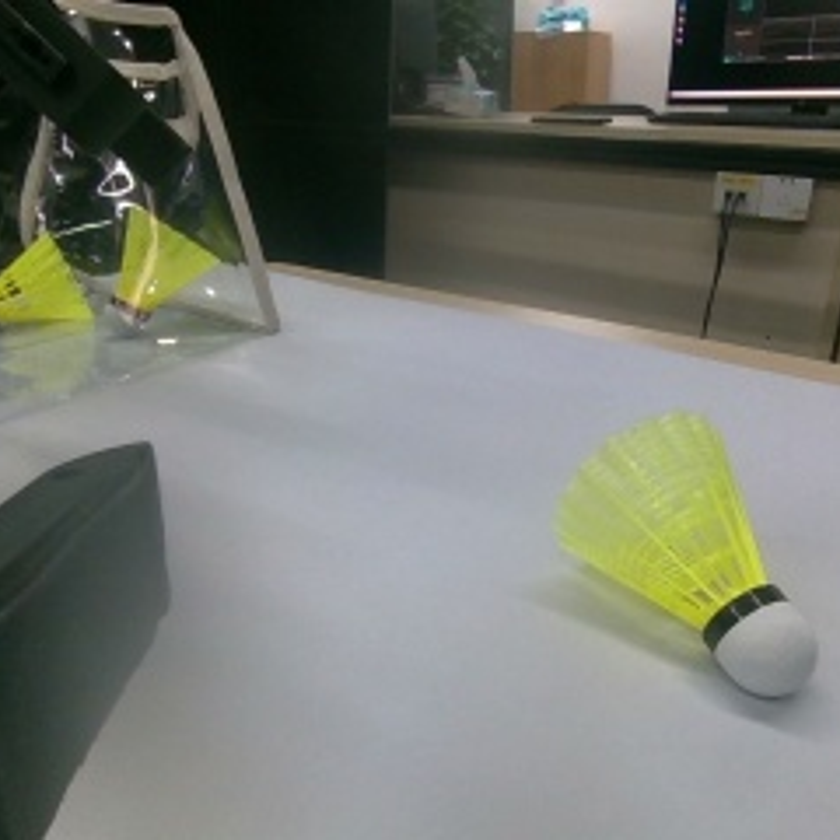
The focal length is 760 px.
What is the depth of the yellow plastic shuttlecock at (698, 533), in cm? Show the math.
Real size ≈ 7.6 cm
Edges: (596, 454), (800, 613)
Size in the image = √((800 - 596)² + (613 - 454)²) = 259 px
Distance from the camera = focal length · real size / size in the image = 760 · 7.6 / 259 = 22.3 cm
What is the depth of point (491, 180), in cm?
154.5
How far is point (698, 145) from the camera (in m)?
1.30
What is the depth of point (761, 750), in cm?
19.5
